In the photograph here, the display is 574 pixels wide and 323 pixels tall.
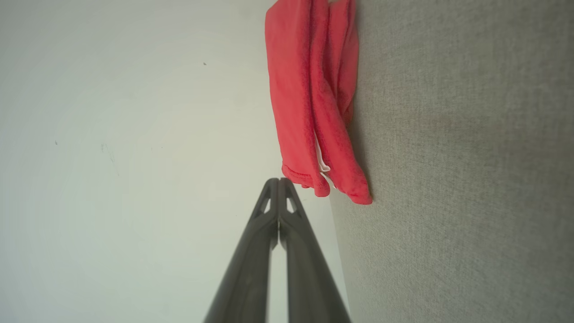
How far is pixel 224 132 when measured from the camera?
55.1 cm

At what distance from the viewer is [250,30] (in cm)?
46.3

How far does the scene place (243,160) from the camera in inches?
22.72

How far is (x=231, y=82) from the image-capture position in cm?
50.7

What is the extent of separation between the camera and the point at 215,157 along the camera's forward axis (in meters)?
0.571

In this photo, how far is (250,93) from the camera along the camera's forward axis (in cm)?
51.8

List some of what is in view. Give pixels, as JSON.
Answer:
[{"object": "red garment", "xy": [314, 98]}]

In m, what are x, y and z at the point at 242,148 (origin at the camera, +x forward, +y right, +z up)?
(0.566, -0.111, 0.031)

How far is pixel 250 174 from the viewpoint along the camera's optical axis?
0.590 meters

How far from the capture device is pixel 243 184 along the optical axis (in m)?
0.599
